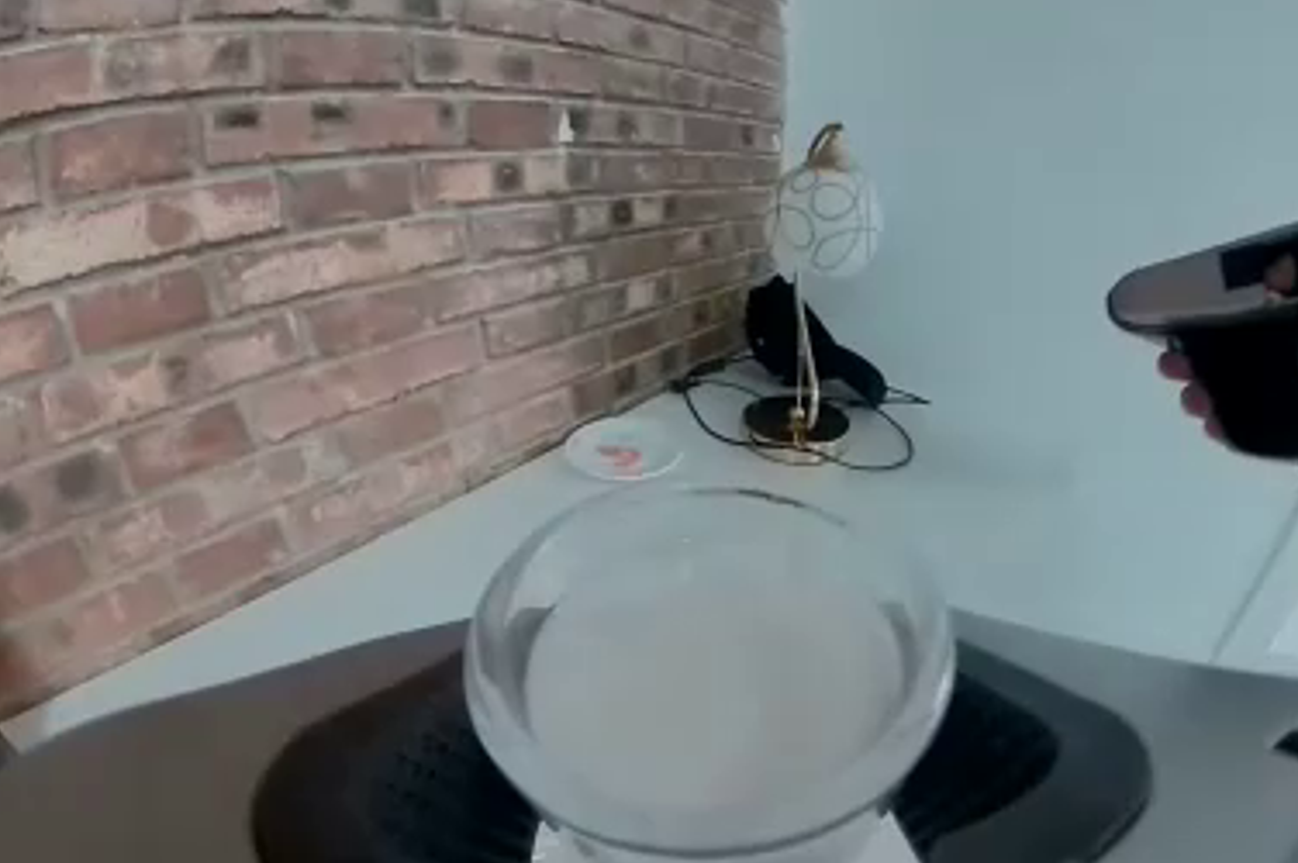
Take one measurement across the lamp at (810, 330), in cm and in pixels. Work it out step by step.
Real size ≈ 39.9 cm
Edge pixels: (793, 455), (840, 127)
Size in the image = √((840 − 793)² + (455 − 127)²) = 331 px
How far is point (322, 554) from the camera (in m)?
0.431
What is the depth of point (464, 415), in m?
0.546
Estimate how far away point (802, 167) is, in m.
0.524
